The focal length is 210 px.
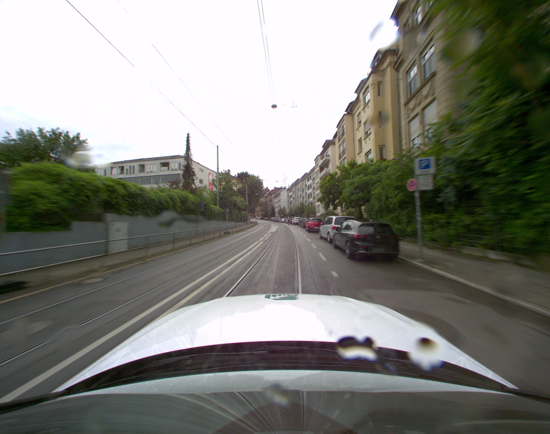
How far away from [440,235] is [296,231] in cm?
1432

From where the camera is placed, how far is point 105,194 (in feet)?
31.1

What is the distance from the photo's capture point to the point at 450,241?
865 cm

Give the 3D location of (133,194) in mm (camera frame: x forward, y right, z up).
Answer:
(11211, -7937, 1156)

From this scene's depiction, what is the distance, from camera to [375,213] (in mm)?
14966

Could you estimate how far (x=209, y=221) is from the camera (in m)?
22.2

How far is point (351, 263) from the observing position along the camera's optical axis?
668 centimetres

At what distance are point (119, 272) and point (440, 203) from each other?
43.1 ft

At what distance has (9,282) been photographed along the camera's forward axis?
4.72 metres

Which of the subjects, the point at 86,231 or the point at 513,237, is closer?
the point at 513,237

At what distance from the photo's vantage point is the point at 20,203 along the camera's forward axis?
6.70 m

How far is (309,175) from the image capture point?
66.9 m

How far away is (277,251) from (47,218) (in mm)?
8701

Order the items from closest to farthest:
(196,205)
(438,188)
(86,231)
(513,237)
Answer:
(513,237), (86,231), (438,188), (196,205)

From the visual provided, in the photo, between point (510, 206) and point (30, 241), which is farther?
point (30, 241)

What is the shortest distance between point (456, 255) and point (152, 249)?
13.4 m

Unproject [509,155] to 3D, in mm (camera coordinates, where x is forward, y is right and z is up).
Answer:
(6956, 7787, 2016)

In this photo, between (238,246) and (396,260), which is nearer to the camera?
(396,260)

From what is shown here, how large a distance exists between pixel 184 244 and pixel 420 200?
13.4 metres

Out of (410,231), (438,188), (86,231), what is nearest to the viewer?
(86,231)

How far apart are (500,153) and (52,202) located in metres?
15.3

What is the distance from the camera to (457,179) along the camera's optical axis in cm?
719

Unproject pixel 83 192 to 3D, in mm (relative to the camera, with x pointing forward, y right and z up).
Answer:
(8423, -8011, 924)
